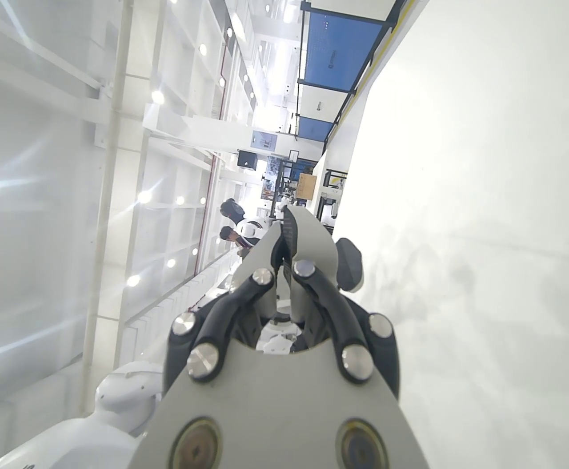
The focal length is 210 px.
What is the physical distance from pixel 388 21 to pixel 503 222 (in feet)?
9.491

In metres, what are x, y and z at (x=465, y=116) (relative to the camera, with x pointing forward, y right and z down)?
(0.203, 0.181, -0.113)

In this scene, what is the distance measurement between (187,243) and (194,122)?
243.7 cm

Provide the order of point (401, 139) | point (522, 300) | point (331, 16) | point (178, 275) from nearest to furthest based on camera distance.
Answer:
point (522, 300) → point (401, 139) → point (331, 16) → point (178, 275)

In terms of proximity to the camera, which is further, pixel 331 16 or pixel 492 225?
pixel 331 16

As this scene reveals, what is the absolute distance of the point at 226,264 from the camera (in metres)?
5.534

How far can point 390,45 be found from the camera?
2002 mm

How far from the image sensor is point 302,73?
2794mm

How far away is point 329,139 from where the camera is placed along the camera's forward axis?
4139 millimetres

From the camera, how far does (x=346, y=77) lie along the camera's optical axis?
2.712 metres

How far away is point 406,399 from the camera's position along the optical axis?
7.93 inches

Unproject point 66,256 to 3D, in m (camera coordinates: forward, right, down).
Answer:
(2.584, -2.908, 0.375)

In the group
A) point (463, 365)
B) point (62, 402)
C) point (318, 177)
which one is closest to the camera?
point (463, 365)

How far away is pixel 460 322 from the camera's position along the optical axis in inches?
6.45

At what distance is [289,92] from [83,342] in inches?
254.36

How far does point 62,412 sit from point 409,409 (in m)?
4.817

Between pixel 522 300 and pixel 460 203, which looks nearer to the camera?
pixel 522 300

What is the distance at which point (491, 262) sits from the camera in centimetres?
15.0

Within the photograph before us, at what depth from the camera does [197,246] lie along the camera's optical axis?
15.950 feet

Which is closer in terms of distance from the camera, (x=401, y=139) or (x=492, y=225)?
(x=492, y=225)

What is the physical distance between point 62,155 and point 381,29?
3919mm

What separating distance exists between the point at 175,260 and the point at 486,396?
192.01 inches

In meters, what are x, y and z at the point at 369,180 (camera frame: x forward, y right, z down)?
(0.429, 0.175, -0.099)
